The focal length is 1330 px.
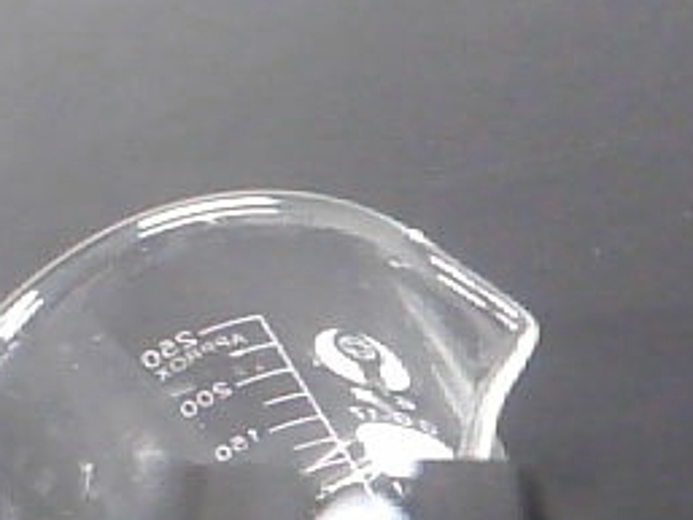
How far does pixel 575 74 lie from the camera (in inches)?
11.64

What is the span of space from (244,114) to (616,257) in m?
0.107

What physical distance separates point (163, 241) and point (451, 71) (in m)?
0.141

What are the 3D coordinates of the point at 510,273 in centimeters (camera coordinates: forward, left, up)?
(26.5, -3.3, -0.3)

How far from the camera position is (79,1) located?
0.381 metres

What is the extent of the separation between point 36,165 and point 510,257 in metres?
0.135

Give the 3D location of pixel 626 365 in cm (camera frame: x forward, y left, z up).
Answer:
(24.2, -5.1, -1.9)

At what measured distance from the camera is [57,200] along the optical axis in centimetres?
32.7

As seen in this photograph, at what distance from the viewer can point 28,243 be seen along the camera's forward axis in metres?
0.321

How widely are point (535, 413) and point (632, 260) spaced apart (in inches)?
1.48

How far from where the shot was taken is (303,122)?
0.316 metres

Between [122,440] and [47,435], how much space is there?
0.018 meters

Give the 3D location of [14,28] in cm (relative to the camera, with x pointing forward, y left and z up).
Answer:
(38.3, 9.6, 6.7)

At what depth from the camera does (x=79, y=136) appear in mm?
341

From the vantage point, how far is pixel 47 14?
382 mm

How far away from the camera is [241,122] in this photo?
323 mm

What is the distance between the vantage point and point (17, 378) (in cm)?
17.4
